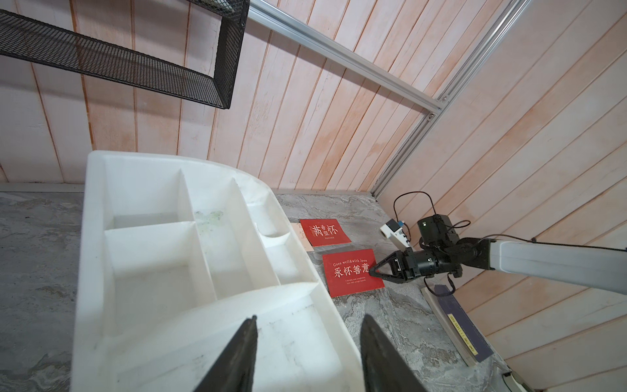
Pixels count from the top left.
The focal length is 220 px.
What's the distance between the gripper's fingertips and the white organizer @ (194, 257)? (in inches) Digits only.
4.5
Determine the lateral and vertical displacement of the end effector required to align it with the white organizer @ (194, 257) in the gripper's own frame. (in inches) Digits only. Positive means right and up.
(-3.4, -1.0)
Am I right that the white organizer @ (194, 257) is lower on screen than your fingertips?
no
